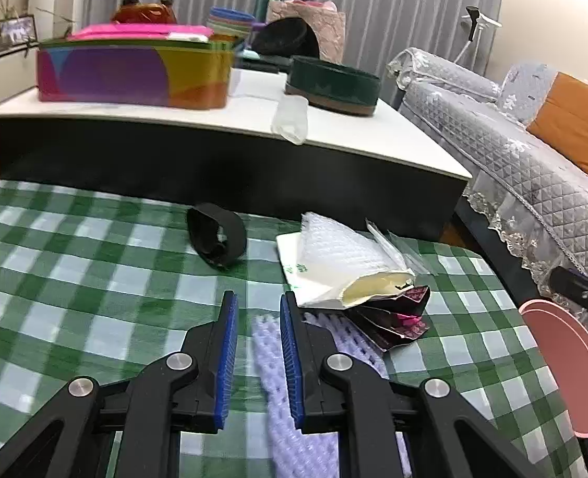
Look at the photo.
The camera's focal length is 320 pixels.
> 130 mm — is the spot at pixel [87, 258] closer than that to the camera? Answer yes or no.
no
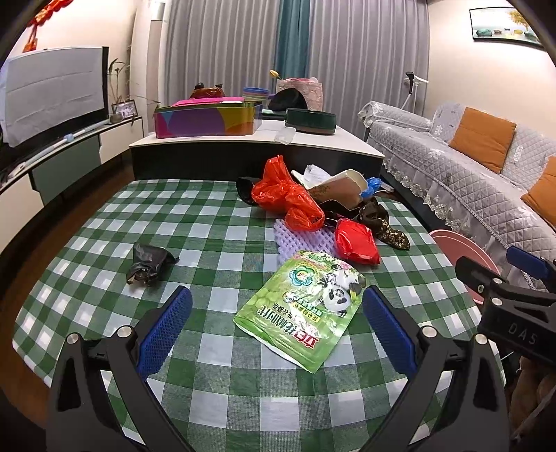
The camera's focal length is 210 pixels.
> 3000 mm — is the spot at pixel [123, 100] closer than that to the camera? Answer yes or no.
yes
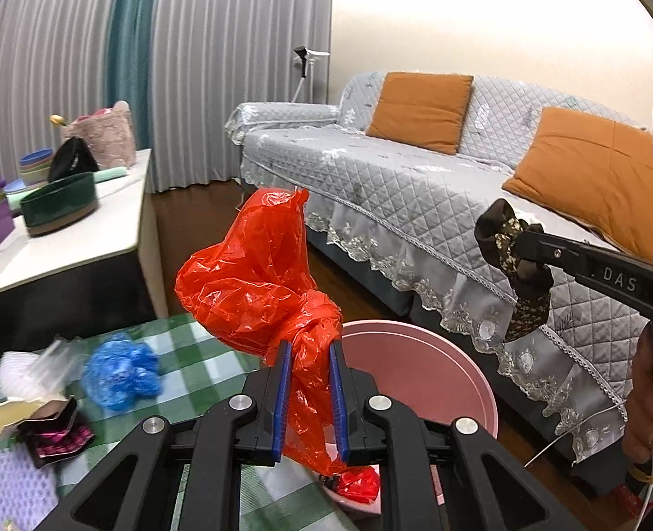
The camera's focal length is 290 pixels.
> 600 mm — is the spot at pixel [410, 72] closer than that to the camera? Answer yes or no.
no
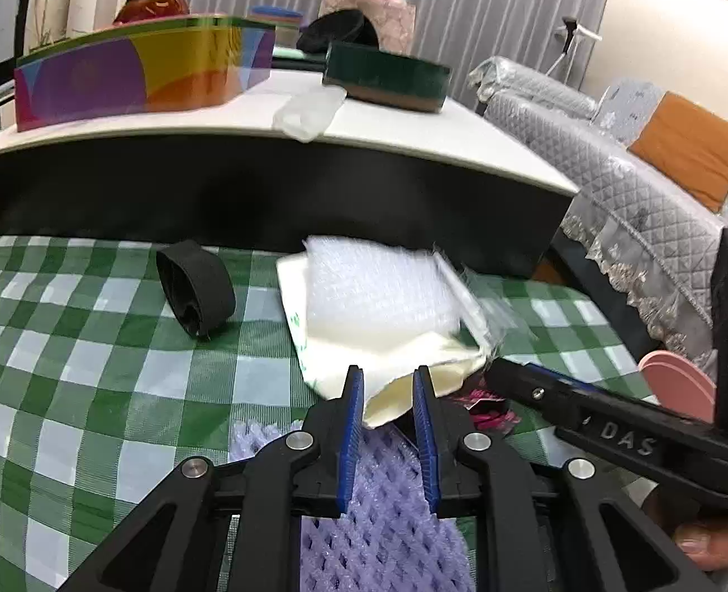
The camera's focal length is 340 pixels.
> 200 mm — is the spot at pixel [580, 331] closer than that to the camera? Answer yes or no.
no
